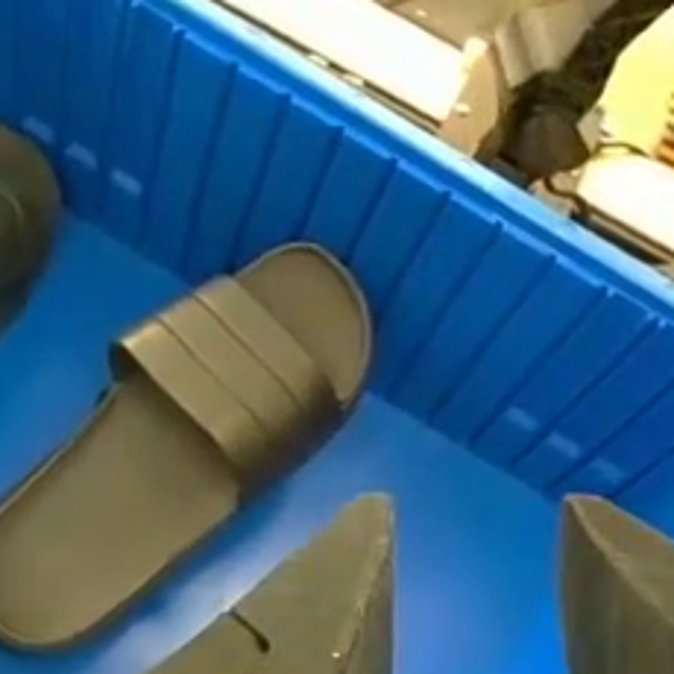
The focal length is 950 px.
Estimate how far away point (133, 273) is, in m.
0.621
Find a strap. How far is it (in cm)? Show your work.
Pixel: (215, 353)
Opposite edges: (162, 313), (303, 454)
Apparent size = √((303 - 162)² + (454 - 313)²) = 199 px
Real size ≈ 10.1 cm
Depth = focal length · real size / apparent size = 950 · 10.1 / 199 = 48.2 cm
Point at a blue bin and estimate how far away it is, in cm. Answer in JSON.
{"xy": [567, 382], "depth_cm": 55.7}
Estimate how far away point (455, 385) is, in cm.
59.7
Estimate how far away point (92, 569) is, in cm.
46.2
